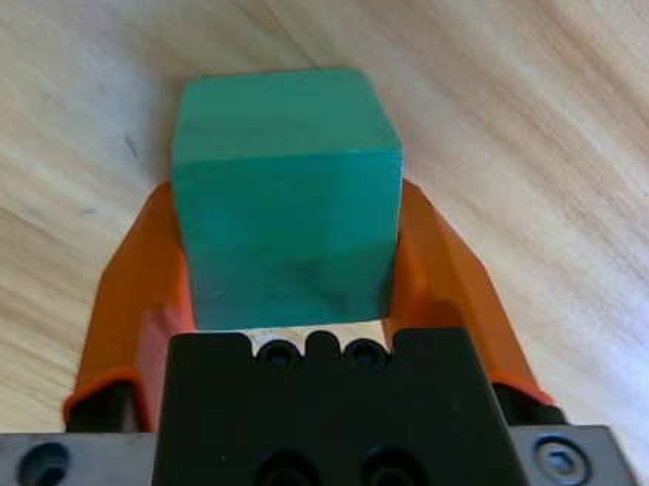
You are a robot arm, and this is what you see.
What would the green cube measure tip to tip?
(A) 0.026 metres (B) 0.055 metres (C) 0.013 metres
Answer: B
What's the green cube's width?
(A) 0.039 metres (B) 0.077 metres (C) 0.020 metres
Answer: A
What distance is the green cube from the camera at?
(A) 0.101 metres (B) 0.150 metres
Answer: A
